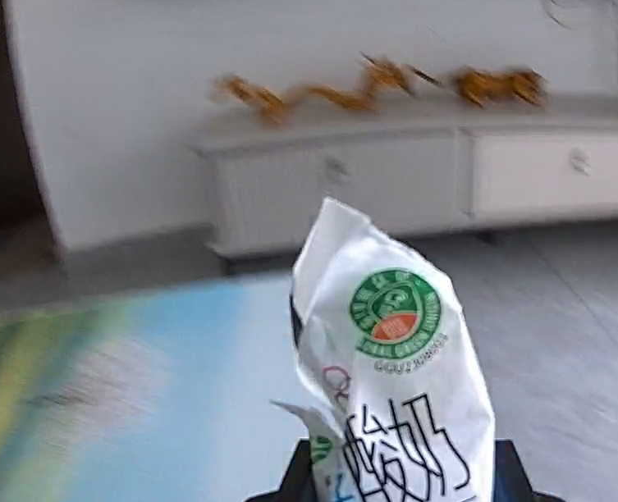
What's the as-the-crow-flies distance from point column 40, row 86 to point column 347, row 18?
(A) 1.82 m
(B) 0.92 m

B

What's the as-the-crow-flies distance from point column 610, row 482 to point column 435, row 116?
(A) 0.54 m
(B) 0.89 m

B

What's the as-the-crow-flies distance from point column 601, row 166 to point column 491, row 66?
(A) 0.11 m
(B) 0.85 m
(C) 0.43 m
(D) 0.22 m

C

